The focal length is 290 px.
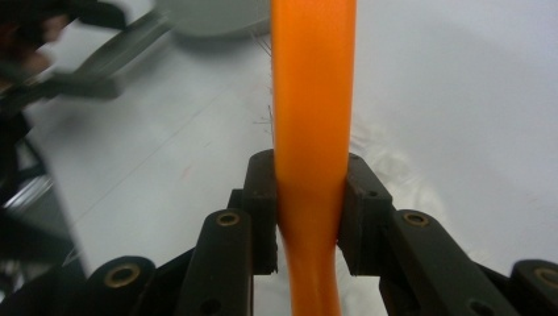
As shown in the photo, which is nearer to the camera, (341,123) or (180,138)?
(341,123)

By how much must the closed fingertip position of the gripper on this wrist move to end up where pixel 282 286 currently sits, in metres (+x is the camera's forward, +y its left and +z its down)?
(0.079, 0.006, 0.080)

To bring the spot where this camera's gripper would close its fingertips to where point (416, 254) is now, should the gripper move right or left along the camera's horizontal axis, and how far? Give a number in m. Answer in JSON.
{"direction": "right", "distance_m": 0.020}

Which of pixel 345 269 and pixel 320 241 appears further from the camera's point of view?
pixel 345 269

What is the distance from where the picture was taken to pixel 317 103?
78 mm

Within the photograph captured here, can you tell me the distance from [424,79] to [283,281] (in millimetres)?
178

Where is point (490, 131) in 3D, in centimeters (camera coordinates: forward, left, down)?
(18.8, -14.0, -1.8)

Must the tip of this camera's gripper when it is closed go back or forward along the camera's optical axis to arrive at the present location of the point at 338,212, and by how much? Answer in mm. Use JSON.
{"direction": "back", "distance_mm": 24}

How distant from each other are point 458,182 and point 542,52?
11.0 centimetres

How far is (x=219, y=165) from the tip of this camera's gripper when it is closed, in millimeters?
140

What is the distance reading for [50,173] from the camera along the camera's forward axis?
28.7 centimetres

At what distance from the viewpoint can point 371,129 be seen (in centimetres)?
21.2

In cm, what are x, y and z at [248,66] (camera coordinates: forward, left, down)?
(26.5, 2.8, -8.4)

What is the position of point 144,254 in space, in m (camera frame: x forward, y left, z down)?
(0.231, 0.109, 0.079)

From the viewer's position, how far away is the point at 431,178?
19.0 cm

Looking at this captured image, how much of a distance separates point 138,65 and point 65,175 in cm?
13.4

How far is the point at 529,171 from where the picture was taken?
0.175 meters

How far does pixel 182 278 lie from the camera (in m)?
0.066

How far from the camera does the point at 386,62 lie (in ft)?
0.744

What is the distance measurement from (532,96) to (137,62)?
0.346 metres

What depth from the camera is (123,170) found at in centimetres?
26.5

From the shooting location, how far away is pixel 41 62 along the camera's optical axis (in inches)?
9.48

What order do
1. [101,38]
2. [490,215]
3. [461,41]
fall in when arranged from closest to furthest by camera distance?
[490,215], [461,41], [101,38]

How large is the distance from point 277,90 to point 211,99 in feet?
0.647

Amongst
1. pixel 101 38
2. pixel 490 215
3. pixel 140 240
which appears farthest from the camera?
pixel 101 38

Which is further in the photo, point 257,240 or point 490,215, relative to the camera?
point 490,215

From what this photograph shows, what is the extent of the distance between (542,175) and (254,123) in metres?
0.198
